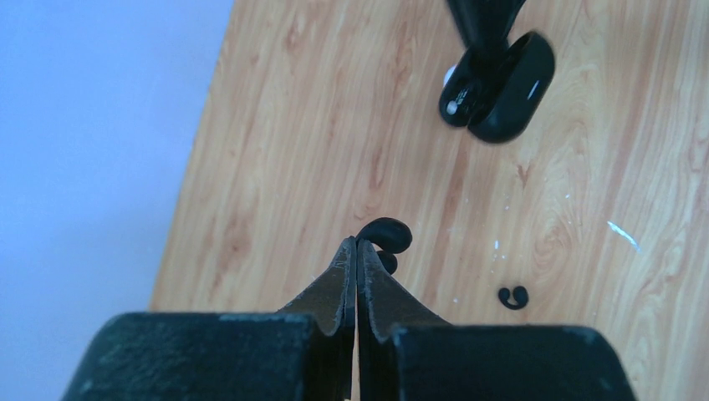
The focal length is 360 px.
Q: From the camera, how far is the spot at (467, 322)? No need to be exact.
A: 14 in
Q: Find the depth of the spot at (504, 271). No need to be exact.
A: 14 in
Q: The spot at (419, 323) is how far from the camera? No need to be exact.
A: 3 in
Q: What's the spatial distance between the spot at (325, 257) and the spot at (467, 322)? No need to be exact.
A: 7 in
Q: Tell me: the spot at (323, 95) or the spot at (675, 128), which is nearer the camera?
A: the spot at (675, 128)
Q: Tell me how far into the scene the spot at (325, 257) sits, measured from the camera. No need to be exact.
A: 18 in
